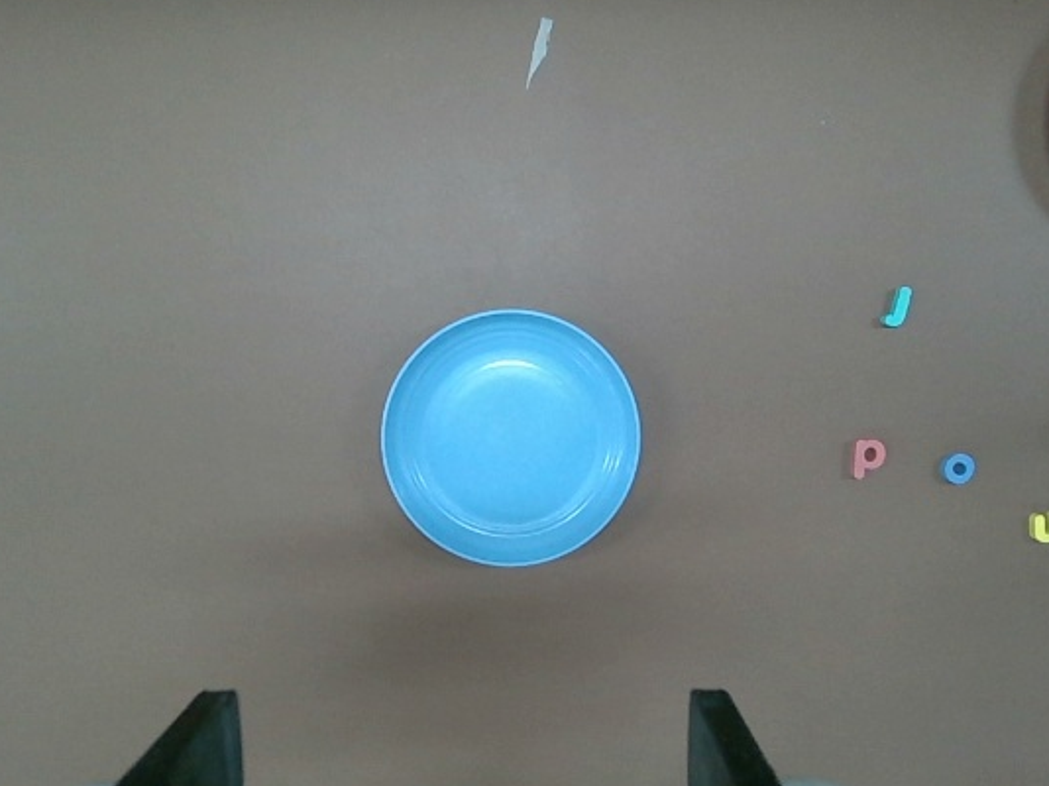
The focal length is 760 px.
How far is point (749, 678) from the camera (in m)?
0.632
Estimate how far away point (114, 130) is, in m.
0.570
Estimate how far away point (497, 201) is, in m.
0.586
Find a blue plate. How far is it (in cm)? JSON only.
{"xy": [511, 419], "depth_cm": 59.7}
